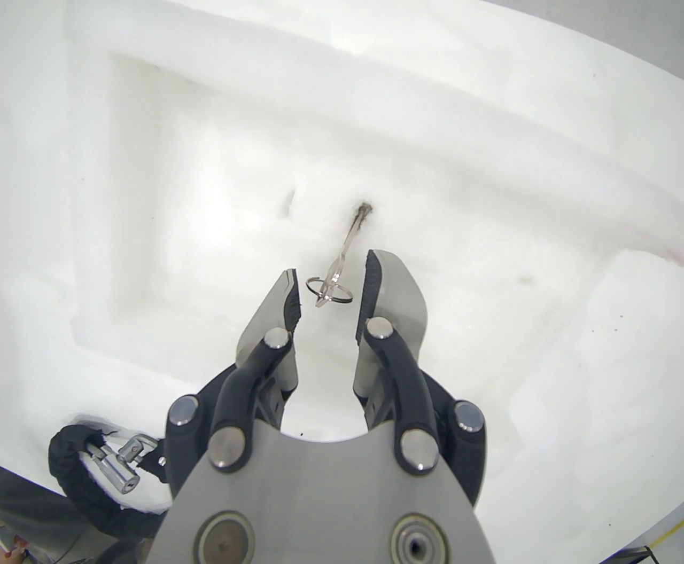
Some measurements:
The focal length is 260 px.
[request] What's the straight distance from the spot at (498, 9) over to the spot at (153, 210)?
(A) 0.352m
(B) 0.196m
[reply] (B)
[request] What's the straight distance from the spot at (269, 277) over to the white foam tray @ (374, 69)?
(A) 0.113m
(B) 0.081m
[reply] (A)
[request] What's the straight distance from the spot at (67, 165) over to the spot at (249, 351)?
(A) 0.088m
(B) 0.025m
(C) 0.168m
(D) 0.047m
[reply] (C)
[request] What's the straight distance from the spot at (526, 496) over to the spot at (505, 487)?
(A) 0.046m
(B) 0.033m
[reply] (B)
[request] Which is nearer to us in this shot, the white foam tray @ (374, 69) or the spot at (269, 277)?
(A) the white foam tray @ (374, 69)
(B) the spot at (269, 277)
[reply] (A)
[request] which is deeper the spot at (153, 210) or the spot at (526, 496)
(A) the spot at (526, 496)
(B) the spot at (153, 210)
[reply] (A)
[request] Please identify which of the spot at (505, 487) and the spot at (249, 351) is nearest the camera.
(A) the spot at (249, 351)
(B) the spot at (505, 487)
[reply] (A)
